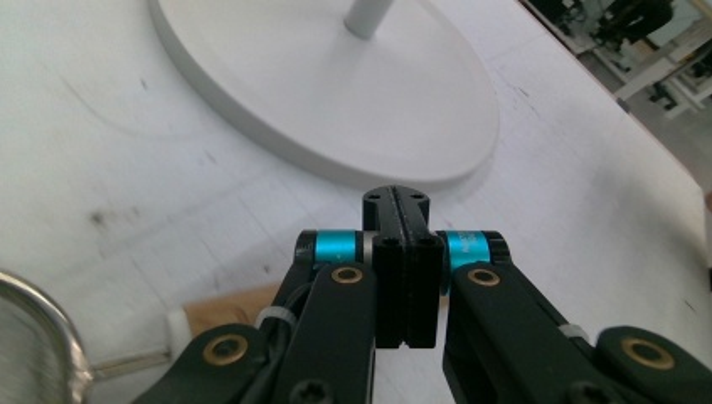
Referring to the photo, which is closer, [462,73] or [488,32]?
[462,73]

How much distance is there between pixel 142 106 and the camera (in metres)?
0.135

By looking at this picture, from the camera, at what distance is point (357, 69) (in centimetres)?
19.1

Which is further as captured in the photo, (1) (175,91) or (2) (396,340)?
(1) (175,91)

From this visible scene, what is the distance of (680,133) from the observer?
3055mm

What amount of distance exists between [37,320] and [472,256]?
10.8cm

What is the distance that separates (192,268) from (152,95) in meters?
0.072

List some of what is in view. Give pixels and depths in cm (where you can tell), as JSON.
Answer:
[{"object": "metal ring", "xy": [37, 324]}, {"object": "handle", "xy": [233, 310], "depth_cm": 11.3}]

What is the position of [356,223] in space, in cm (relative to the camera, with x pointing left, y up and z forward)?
(0.0, -0.9, 15.4)

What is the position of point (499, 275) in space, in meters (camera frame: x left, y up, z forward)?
(-0.028, -0.014, 0.071)

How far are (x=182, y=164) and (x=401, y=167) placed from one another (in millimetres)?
90

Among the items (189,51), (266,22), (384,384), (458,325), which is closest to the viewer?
(458,325)

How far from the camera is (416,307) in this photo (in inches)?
3.09

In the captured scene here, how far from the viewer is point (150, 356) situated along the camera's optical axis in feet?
0.324

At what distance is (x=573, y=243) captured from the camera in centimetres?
22.4

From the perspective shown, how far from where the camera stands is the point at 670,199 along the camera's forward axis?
0.345 meters

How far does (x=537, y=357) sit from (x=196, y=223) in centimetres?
10.8

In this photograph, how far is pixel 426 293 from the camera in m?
0.078
